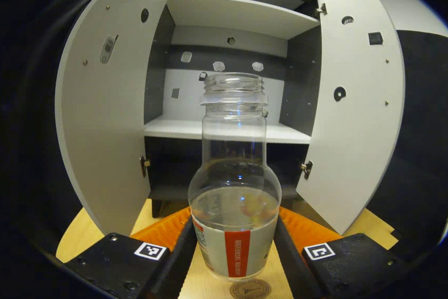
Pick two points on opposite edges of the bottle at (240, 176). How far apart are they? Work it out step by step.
Actual size ~ 5.4 cm
Endpoints: (197, 170), (279, 182)
Size in the image = sqrt((279 - 197)**2 + (182 - 170)**2) = 83 px
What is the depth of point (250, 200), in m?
0.093
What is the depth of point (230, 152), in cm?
9.5
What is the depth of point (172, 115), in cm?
62.9
